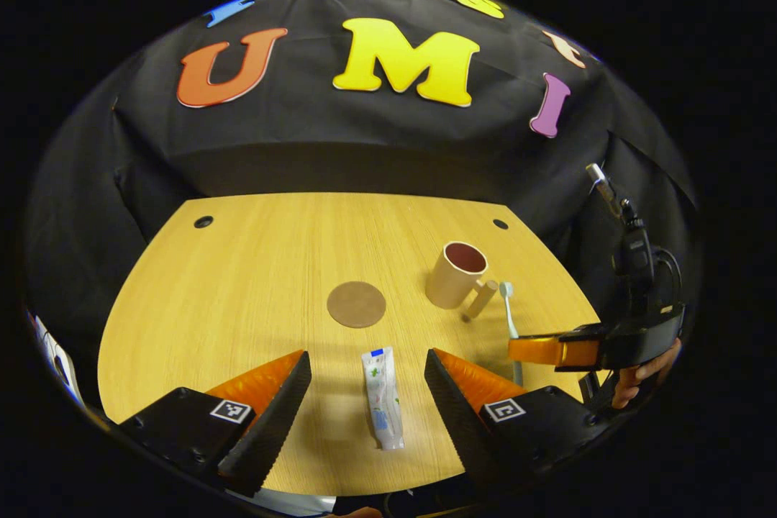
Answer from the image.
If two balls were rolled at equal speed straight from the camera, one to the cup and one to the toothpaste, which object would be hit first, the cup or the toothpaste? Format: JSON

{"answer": "the toothpaste"}

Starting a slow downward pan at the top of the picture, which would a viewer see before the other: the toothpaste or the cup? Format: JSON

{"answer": "the cup"}

